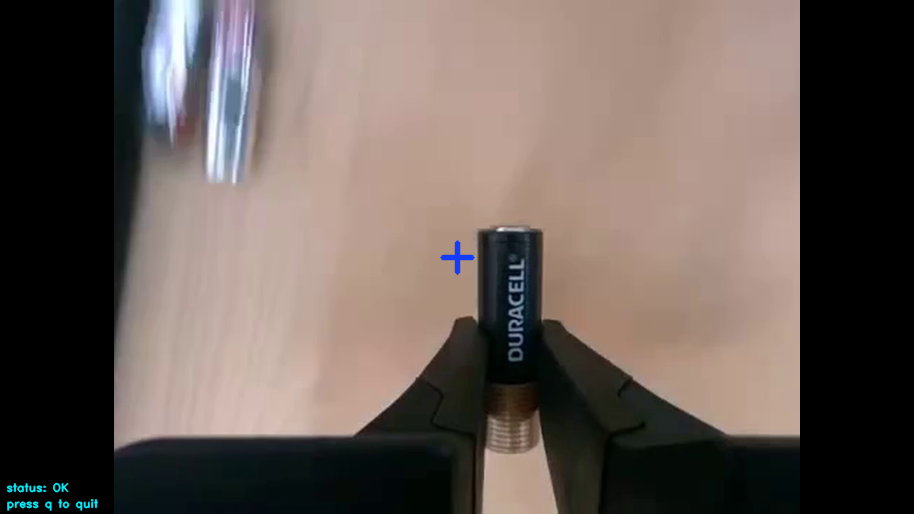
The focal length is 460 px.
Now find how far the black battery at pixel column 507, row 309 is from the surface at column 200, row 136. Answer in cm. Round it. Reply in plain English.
roughly 11 centimeters
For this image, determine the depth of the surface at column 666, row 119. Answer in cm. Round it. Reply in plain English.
Its depth is about 13 centimeters.
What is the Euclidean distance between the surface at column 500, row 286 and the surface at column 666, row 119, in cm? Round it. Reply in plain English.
The distance is about 8 centimeters.
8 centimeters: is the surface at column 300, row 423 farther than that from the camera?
yes
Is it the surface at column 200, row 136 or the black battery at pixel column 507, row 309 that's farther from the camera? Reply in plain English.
The surface at column 200, row 136 is further.
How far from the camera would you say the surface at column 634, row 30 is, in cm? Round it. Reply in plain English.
Estimated at 13 centimeters.
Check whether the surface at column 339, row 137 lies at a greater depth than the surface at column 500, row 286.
yes
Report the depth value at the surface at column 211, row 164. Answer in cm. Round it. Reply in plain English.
14 centimeters, roughly.
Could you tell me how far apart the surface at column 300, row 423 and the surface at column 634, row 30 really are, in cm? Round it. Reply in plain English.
Roughly 16 centimeters in a straight line.
